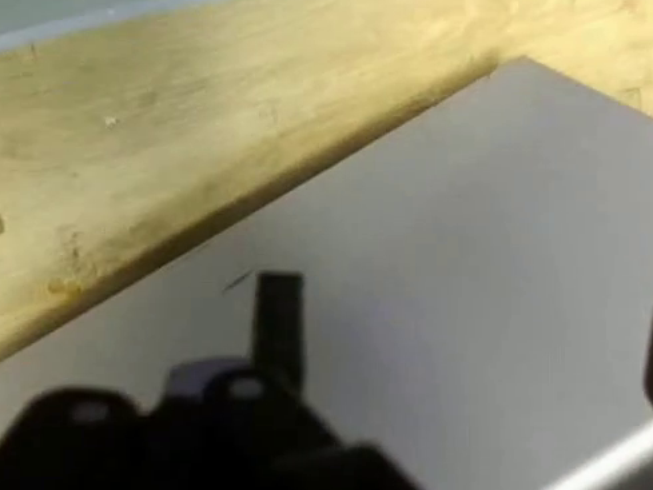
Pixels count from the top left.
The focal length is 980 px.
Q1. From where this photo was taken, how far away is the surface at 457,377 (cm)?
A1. 39.5 centimeters

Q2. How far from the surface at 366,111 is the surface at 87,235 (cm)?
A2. 18.5 centimeters

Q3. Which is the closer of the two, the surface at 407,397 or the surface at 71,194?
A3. the surface at 407,397

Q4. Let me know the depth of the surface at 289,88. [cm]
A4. 57.9 centimeters

